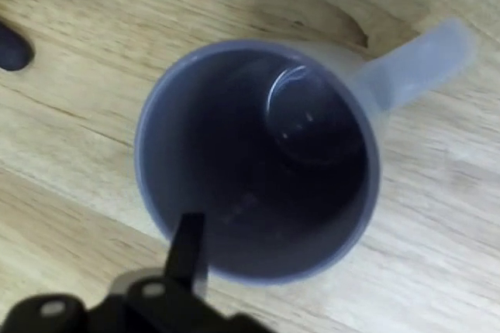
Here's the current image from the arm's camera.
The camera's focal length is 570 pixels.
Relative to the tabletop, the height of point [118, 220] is zero inches.
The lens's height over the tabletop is twelve inches.
